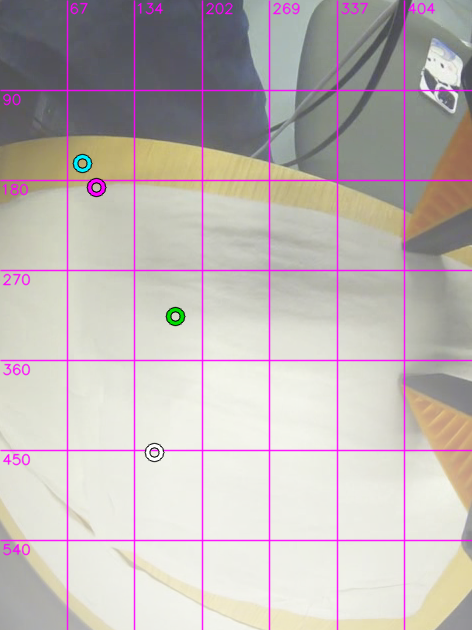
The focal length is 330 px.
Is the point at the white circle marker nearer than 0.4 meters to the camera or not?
Yes.
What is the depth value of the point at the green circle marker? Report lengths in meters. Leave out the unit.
0.16
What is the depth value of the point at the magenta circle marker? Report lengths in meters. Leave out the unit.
0.17
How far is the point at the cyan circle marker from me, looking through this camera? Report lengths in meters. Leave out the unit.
0.17
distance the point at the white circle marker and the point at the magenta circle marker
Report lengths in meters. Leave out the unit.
0.16
